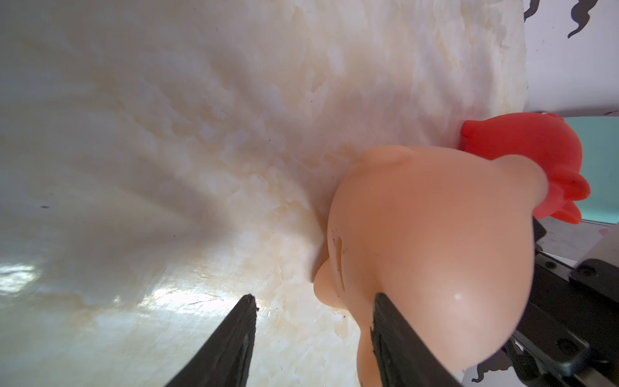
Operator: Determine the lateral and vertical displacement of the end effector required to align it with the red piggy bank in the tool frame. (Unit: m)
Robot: right: 0.223, then up: 0.032
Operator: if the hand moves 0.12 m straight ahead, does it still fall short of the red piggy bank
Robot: Yes.
